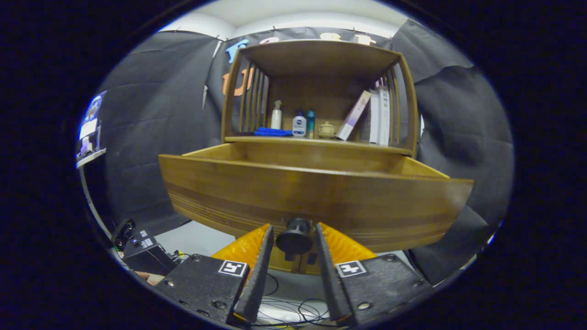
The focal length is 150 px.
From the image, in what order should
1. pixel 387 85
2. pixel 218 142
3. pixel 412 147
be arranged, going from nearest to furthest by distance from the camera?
pixel 412 147 < pixel 387 85 < pixel 218 142

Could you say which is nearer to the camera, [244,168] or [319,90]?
[244,168]

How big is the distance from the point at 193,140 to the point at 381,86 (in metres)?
1.244

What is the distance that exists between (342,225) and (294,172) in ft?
0.298

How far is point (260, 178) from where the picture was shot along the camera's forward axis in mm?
143

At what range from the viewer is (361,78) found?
0.538 m

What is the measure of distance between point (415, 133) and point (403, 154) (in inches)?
3.15

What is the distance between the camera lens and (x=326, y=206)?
146mm

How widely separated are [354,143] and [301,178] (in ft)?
0.882

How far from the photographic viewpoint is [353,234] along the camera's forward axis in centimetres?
15.4

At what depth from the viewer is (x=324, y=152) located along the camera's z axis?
366mm

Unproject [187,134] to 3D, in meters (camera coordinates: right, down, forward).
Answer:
(-0.829, -0.278, 0.858)

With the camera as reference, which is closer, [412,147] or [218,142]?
[412,147]

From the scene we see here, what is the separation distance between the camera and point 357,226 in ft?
0.492

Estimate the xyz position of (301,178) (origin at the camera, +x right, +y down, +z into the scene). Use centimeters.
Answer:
(0.4, 1.2, 13.8)

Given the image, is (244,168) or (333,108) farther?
(333,108)

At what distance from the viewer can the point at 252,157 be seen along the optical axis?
0.406 m

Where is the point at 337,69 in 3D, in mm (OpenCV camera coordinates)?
(175, -491, 493)

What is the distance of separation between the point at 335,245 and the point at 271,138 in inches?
12.85

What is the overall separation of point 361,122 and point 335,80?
28.0 cm

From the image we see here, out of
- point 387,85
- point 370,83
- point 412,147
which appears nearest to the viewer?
point 412,147

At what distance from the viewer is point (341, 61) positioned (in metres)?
0.410

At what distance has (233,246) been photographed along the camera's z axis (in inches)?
3.63
